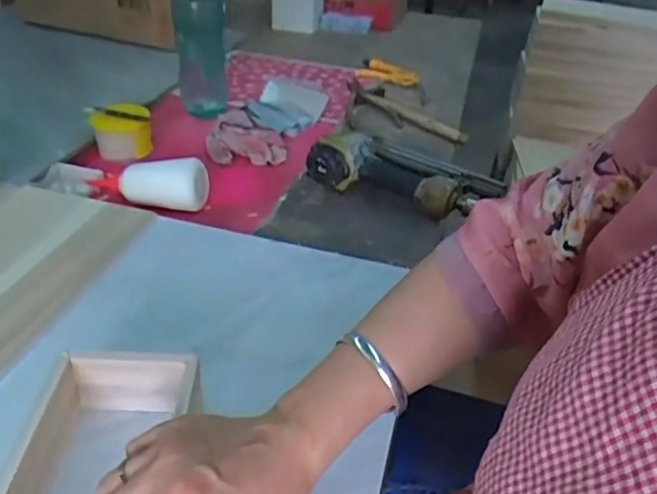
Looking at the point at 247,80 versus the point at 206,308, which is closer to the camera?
the point at 206,308

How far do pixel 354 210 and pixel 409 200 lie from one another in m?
0.071

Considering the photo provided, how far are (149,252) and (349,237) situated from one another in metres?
0.228

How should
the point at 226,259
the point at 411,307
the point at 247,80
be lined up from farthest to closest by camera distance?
the point at 247,80
the point at 226,259
the point at 411,307

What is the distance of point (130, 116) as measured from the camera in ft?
2.708

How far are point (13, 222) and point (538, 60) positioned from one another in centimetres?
78.9

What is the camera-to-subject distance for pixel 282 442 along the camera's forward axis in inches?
13.15

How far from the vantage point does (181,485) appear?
0.982 ft

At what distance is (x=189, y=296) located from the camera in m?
0.554

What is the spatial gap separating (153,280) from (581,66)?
2.457 feet

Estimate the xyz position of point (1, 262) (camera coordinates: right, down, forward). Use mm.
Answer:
(-356, 17, 622)

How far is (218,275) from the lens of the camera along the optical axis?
0.584m

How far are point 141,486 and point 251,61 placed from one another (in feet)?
3.477

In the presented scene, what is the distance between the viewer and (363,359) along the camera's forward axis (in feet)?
1.220

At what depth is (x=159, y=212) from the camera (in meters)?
0.690

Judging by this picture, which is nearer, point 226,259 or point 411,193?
point 226,259

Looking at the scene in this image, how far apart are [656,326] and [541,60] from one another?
82.0cm

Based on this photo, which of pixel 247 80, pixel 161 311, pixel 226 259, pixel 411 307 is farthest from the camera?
pixel 247 80

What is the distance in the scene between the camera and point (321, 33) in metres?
1.492

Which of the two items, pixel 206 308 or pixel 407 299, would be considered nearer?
pixel 407 299

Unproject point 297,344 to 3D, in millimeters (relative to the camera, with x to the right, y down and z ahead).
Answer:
(-29, 91, 530)

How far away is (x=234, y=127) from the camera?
0.880m

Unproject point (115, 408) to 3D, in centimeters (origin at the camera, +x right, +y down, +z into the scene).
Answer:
(-16.8, 12.8, 45.3)
